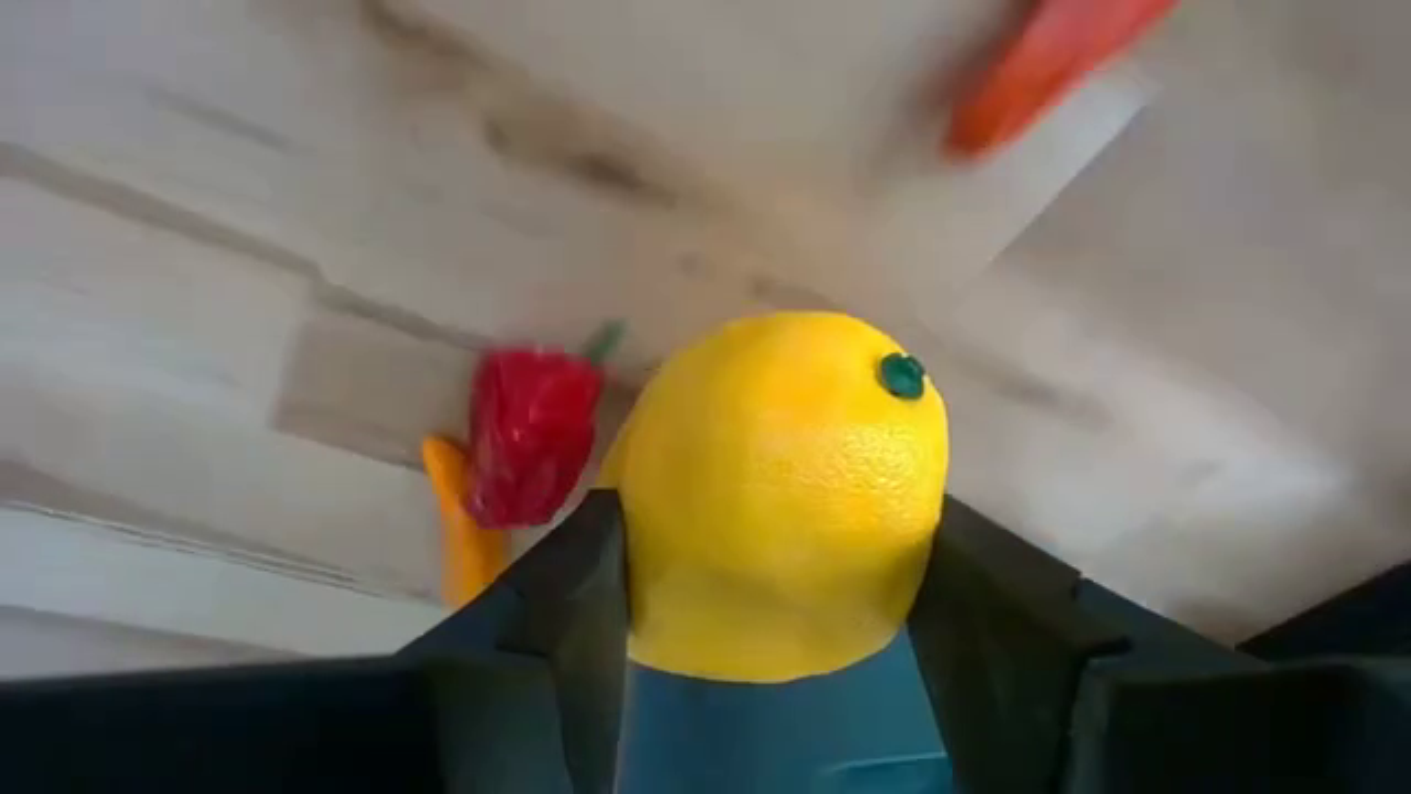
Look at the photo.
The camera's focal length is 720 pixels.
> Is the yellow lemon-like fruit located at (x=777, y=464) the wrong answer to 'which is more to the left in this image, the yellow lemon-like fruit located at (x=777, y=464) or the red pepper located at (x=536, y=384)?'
Yes
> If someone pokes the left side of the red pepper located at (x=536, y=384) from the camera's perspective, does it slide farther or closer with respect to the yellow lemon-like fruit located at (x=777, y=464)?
Closer
